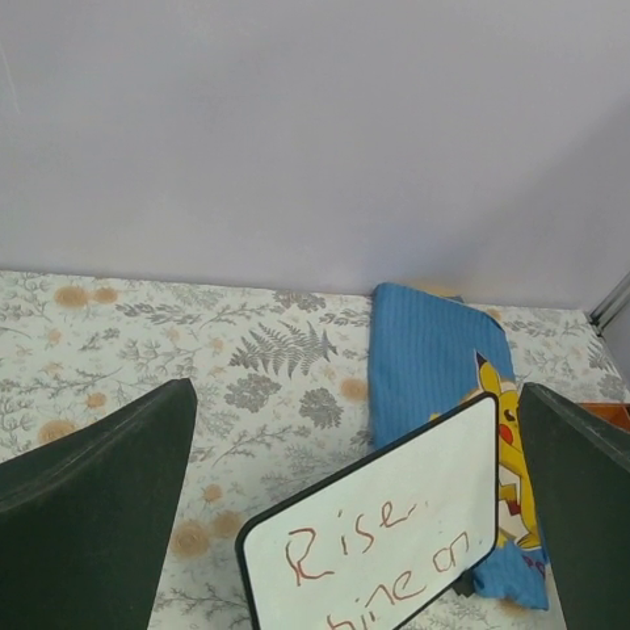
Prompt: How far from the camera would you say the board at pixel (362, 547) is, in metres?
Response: 0.495

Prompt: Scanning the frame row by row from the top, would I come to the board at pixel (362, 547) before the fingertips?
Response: no

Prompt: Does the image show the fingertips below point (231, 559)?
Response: no

